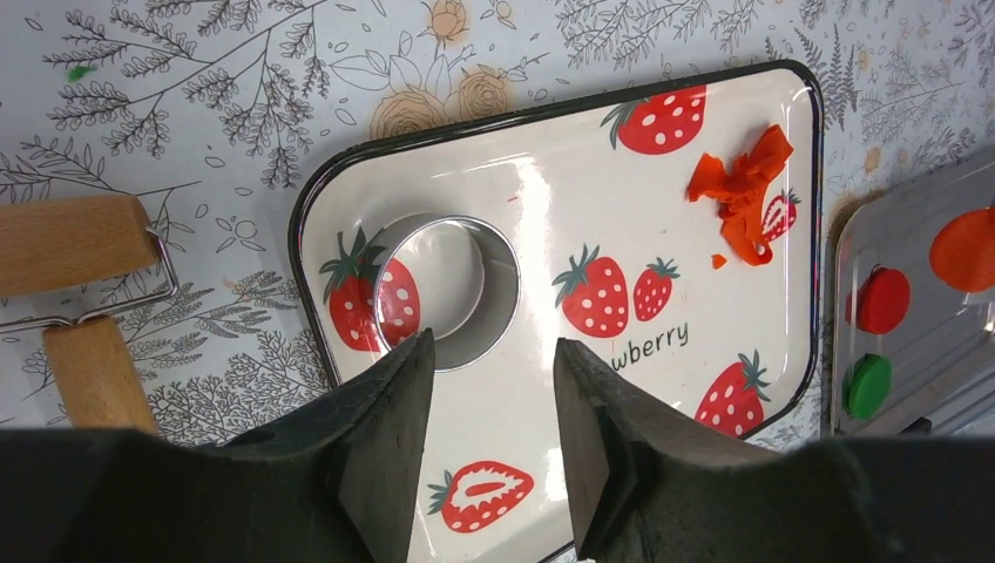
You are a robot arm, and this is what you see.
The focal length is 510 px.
Q: In a left-right mirrored copy of this photo, which side shows the ragged orange-red dough scrap at x=737, y=188, right or left?
A: left
Q: Scanning the image like a line of Arabic text, which would you come to first, the wooden roller at x=78, y=241 or the ragged orange-red dough scrap at x=737, y=188?
A: the ragged orange-red dough scrap
Q: Which of the ragged orange-red dough scrap at x=737, y=188 or the wooden roller at x=78, y=241 could a straight wire from the camera reach using the shorter length?
A: the wooden roller
